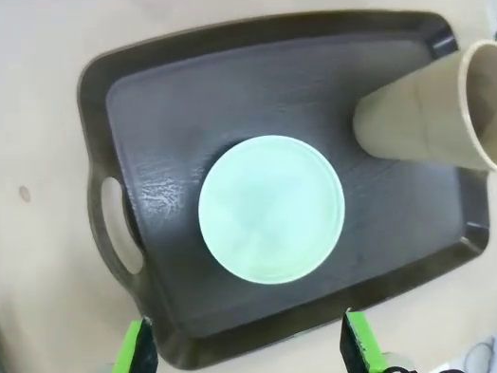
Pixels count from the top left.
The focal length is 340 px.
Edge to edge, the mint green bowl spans 0.113m.
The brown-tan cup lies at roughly 0.165m from the camera.
